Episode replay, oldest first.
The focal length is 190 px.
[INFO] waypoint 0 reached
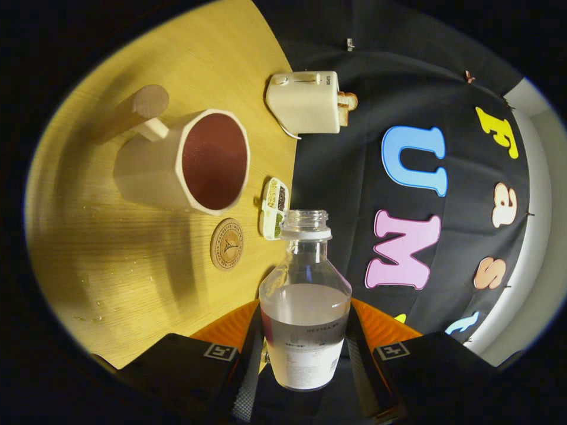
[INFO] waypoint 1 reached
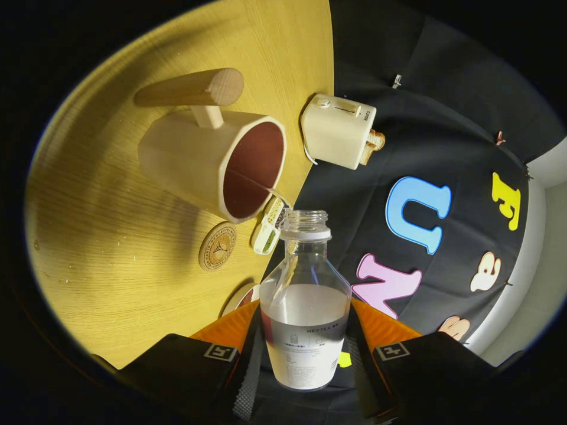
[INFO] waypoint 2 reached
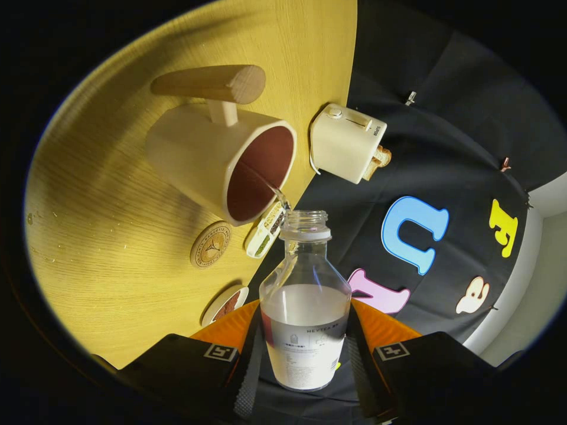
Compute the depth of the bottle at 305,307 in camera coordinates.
The depth is 9.3 cm.
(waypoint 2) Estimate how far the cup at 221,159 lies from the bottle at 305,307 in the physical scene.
It comes to 9.7 cm.
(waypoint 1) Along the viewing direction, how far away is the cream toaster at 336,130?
Close to 37.6 cm.
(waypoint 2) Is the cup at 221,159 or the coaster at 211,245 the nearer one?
the cup
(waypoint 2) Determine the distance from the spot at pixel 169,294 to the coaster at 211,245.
About 10.4 cm, straight-line.
